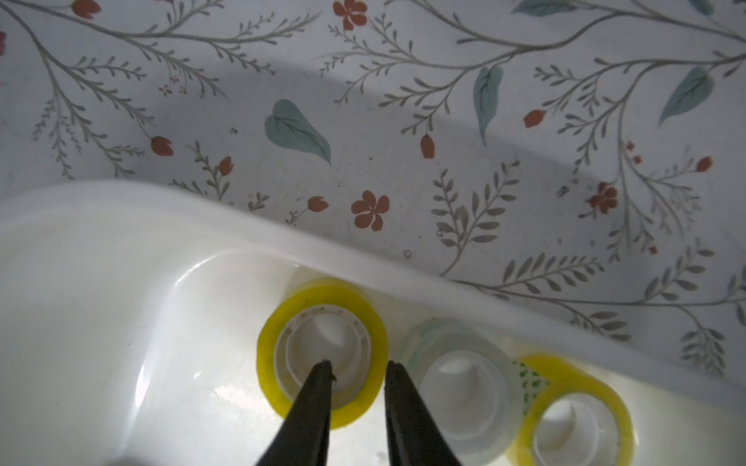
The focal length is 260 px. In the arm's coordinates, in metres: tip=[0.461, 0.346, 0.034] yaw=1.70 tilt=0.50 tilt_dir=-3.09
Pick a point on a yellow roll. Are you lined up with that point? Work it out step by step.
Yellow roll: pixel (327, 292)
Going straight down, the gripper lands at: (364, 375)
Error right in the image ≈ -0.015 m
Error up in the image ≈ 0.028 m
Image right, in the arm's axes = (cos(yaw), sin(yaw)) = (cos(1.70), sin(1.70)) = (-0.129, 0.992)
Image up, in the arm's axes = (-sin(yaw), cos(yaw)) = (-0.992, -0.129)
Move = error right × image right + error up × image up = -0.015 × (-0.129, 0.992) + 0.028 × (-0.992, -0.129) = (-0.026, -0.018) m
Target = tip + move = (0.461, 0.346) + (-0.026, -0.018) = (0.435, 0.328) m
Distance to move = √((-0.026)² + (-0.018)²) = 0.032 m
Lined up (within 0.02 m)? 0.032 ≥ 0.02, so no
